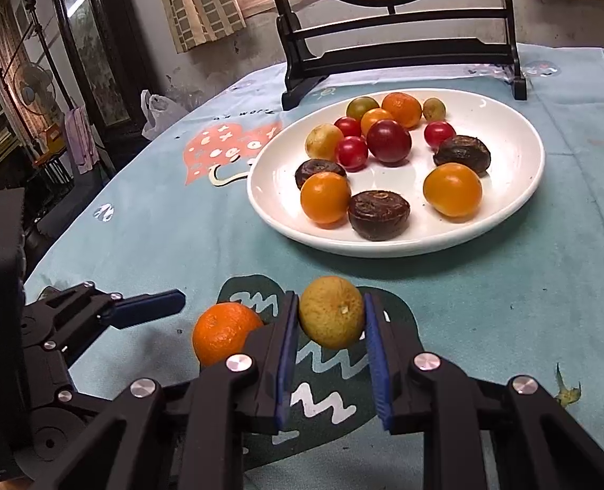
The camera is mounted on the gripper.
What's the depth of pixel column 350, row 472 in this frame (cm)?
13 centimetres
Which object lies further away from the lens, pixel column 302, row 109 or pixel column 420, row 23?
pixel column 420, row 23
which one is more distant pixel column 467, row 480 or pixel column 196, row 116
pixel column 196, row 116
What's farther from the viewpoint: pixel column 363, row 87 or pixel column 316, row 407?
pixel column 363, row 87
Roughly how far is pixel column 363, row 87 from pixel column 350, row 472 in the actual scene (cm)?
47 centimetres
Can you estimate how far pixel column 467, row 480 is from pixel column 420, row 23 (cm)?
113 centimetres
